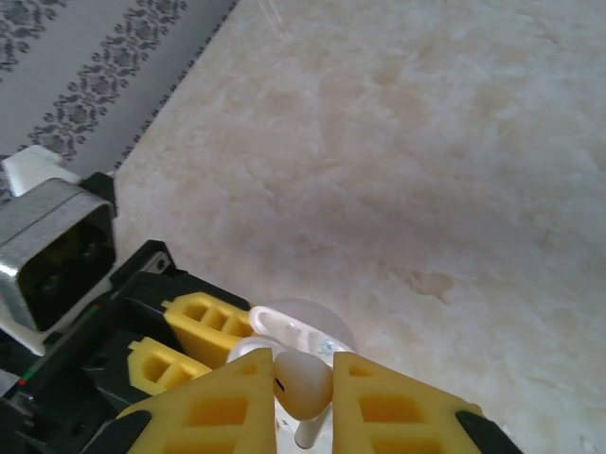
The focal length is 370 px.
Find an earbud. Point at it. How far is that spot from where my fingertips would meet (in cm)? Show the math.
Where the fingertips would meet: at (305, 371), depth ≈ 9.3 cm
Earbud: at (304, 377), depth ≈ 8.8 cm
Ahead = object depth - fingertip depth = 8.8 - 9.3 = -0.5 cm
Right of the fingertips ≈ 0.0 cm
Down from the fingertips ≈ -0.1 cm
Distance = sqrt(ahead^2 + right^2 + down^2) = sqrt((-0.5)^2 + 0.0^2 + (-0.1)^2) = 0.5 cm
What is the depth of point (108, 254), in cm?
15.2
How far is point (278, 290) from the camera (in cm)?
41.1
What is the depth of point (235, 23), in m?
0.648
